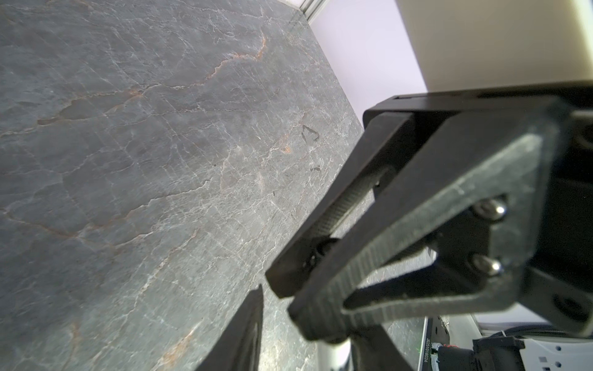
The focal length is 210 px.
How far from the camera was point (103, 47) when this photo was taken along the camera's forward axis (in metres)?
0.191

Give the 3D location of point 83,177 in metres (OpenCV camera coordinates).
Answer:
(-0.158, -0.003, 0.152)

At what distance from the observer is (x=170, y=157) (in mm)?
197

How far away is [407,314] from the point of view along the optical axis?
0.227ft

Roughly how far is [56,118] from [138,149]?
51 mm

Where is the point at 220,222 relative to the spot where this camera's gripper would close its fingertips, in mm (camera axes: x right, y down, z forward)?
(-79, -13, 114)

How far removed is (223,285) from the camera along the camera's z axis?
19.0cm

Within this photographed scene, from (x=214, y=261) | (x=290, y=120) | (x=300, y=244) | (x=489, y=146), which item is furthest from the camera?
(x=290, y=120)

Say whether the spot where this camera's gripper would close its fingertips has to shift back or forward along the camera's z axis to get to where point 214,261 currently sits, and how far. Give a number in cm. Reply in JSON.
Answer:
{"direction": "forward", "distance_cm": 9.8}

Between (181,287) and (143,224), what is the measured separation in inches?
2.18

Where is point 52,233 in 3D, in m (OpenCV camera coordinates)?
(-0.159, 0.030, 0.134)

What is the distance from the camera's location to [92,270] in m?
0.139

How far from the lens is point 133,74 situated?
0.658 ft

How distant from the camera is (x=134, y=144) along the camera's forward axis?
18.1 cm

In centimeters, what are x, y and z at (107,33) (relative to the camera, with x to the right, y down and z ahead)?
(-18.3, -13.2, 19.8)

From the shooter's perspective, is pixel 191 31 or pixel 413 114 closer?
pixel 413 114

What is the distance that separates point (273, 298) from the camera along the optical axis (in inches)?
8.58

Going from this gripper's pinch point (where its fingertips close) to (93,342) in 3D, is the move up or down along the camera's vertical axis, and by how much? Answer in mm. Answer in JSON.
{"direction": "down", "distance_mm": 42}

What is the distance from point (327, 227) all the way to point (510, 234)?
5.3cm

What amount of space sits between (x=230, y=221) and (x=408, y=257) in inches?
6.64

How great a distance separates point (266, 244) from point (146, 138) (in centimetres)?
15.1

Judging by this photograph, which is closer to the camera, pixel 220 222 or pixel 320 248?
pixel 320 248

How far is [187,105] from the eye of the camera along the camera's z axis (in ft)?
0.747

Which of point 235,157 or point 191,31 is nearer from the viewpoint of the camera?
point 235,157

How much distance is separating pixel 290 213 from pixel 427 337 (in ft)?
1.216

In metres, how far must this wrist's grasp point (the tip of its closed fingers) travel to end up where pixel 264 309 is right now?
0.136

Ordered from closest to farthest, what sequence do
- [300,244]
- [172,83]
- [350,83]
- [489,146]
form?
[489,146], [300,244], [172,83], [350,83]
